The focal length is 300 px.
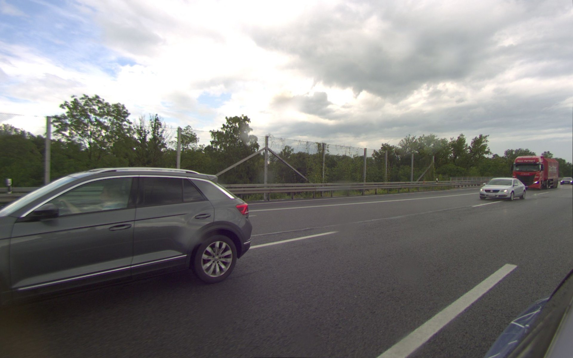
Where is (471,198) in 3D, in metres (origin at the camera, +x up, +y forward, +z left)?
(-1.43, 19.36, -12.38)

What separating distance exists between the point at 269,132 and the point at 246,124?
3459cm

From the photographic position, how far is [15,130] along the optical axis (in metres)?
68.9

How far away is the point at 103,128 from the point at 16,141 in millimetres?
40663

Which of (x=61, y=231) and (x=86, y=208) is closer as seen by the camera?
(x=61, y=231)

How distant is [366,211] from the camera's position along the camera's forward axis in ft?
38.8

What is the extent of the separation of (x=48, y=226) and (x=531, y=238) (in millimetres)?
9292

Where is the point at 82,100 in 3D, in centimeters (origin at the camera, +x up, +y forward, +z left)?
(989, 4051, 2742)

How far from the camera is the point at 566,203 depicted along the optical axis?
15.7 meters

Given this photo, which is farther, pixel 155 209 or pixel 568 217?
pixel 568 217

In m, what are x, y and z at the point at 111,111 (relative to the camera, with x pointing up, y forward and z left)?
(9.25, 44.63, 25.76)

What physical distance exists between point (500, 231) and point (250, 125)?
162 ft

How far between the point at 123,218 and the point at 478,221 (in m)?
10.3

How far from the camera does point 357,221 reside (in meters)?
9.34

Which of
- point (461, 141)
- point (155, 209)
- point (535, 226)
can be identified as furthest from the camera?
point (461, 141)

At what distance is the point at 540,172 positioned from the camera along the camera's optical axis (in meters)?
32.8

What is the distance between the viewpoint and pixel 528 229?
8144 mm

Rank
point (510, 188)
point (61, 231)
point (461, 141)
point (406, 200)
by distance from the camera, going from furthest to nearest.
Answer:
1. point (461, 141)
2. point (510, 188)
3. point (406, 200)
4. point (61, 231)

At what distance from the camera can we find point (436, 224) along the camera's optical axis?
904 cm

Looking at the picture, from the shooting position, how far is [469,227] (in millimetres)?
8423

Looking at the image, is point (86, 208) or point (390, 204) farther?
point (390, 204)

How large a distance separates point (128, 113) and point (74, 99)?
664cm

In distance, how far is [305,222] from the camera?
9.24 metres
